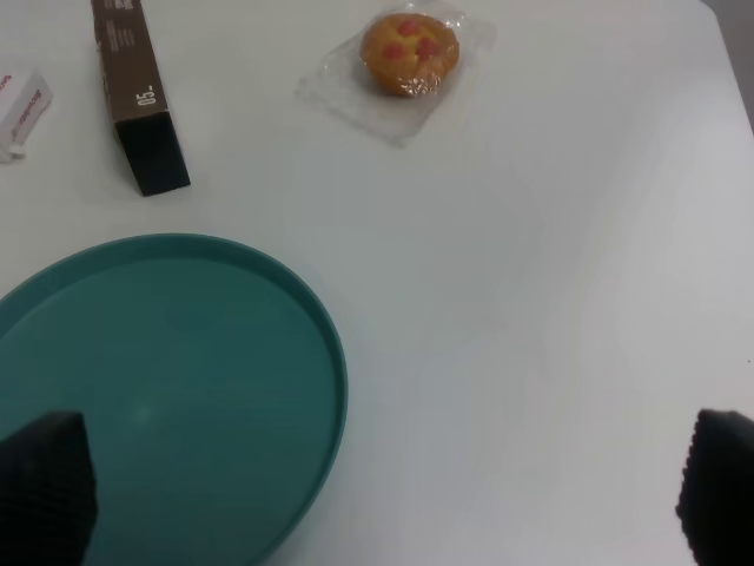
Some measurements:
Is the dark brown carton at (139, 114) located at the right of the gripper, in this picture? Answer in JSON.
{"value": false}
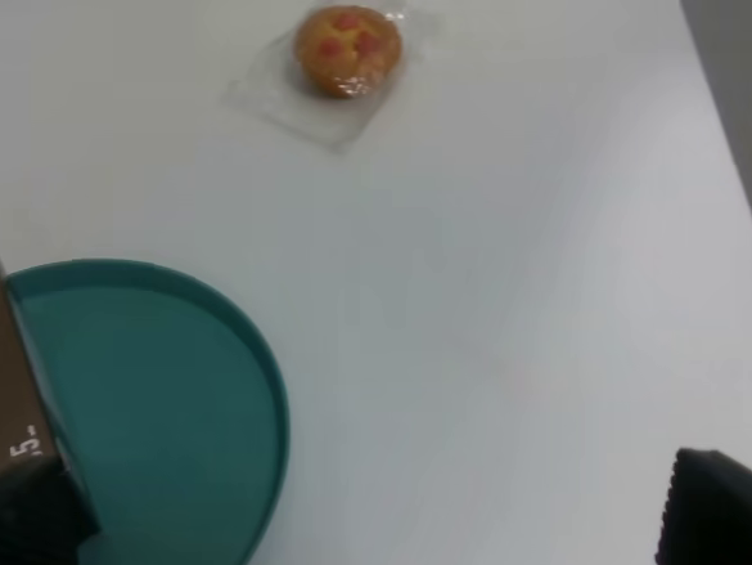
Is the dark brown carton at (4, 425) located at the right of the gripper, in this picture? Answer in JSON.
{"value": false}
